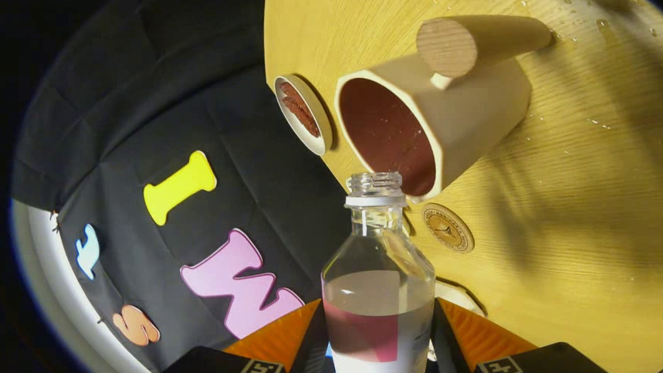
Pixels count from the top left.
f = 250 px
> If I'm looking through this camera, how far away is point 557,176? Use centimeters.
That's 15.8 centimeters.
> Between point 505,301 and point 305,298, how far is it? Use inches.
Looks like 21.4 inches.
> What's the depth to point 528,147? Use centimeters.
Maybe 17.4 centimeters.
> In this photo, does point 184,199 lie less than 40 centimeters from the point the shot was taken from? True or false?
false
